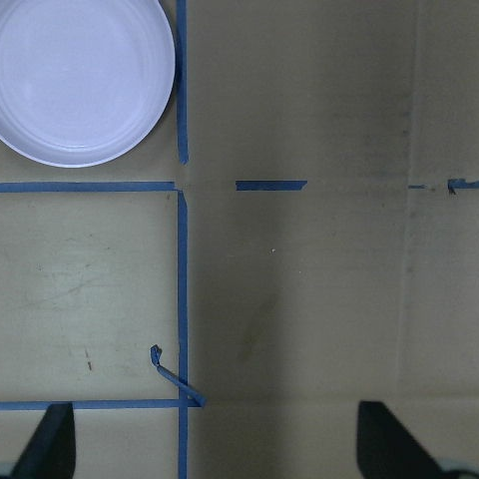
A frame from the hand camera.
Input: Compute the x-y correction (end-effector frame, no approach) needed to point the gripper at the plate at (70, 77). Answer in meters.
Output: left: 0.124 m / up: 0.188 m
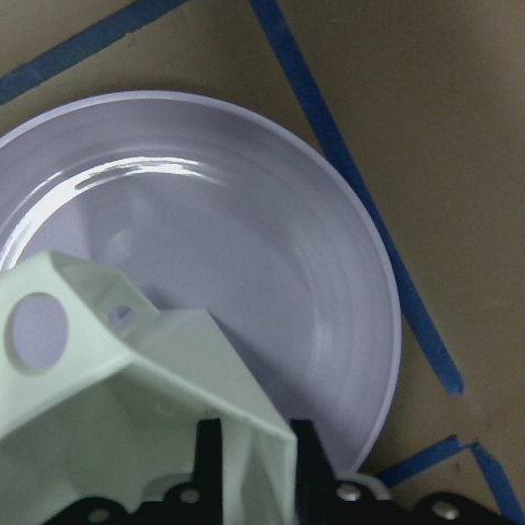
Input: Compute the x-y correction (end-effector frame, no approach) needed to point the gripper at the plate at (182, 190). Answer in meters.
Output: left: 0.030 m / up: 0.083 m
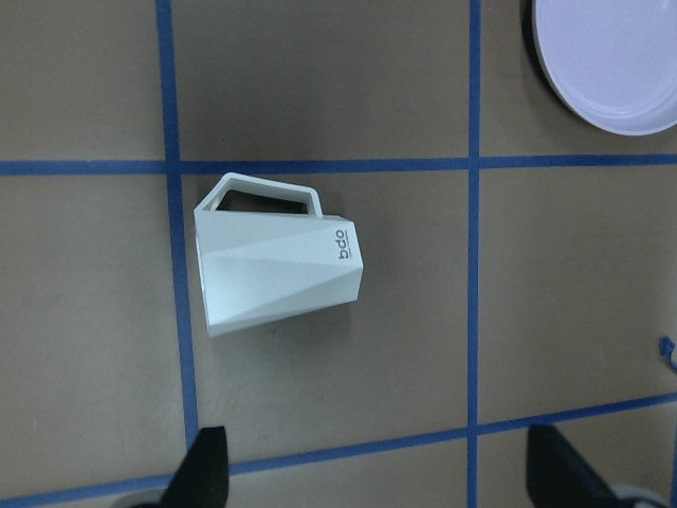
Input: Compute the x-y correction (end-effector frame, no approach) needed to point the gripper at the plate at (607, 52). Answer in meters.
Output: right: 0.218 m / up: 0.205 m
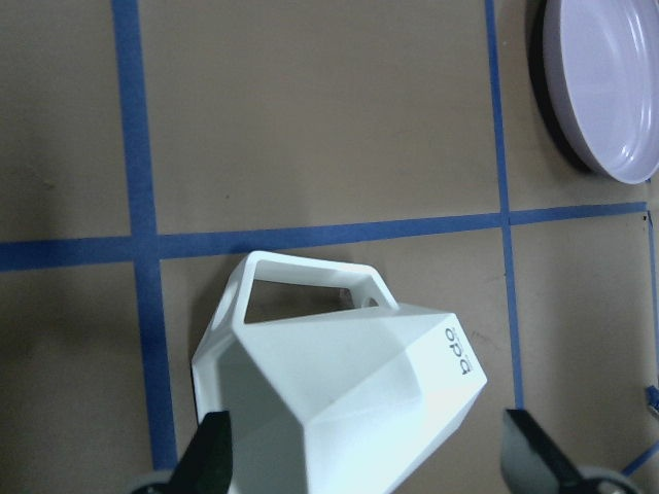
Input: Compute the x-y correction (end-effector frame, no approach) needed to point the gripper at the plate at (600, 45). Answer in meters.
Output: right: 0.218 m / up: 0.205 m
